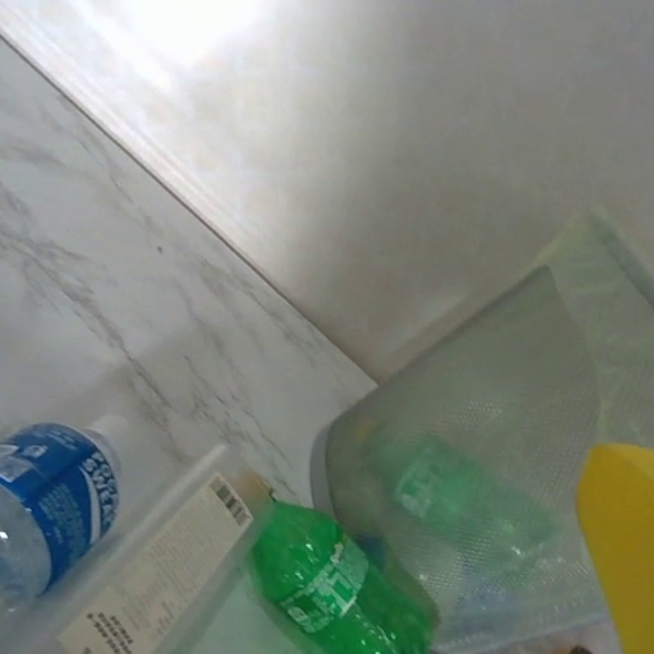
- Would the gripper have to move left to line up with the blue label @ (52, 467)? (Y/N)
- Y
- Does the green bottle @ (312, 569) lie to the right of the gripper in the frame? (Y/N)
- Y
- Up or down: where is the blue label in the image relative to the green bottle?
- Up
